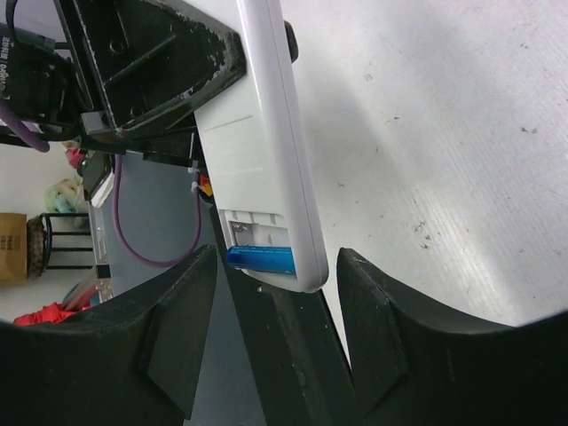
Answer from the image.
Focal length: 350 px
Estimate the real-world distance between the surface at (216, 349) and the surface at (97, 259). -> Best guess: 46.5cm.
What's nearer the camera in this picture, the surface at (280, 153) or the surface at (156, 81)? -> That's the surface at (280, 153).
Estimate how far from the lens the surface at (216, 349) is. -> It's 46.3cm away.
From the surface at (256, 343), how far is the surface at (439, 406)? -> It's about 37.1cm.
Camera distance of the surface at (326, 129)? -> Maybe 35.9cm.
The surface at (256, 343) further away than the surface at (97, 259)? True or false? -> False.
camera to the surface at (439, 406) distance pls -> Somewhere near 6.1cm.
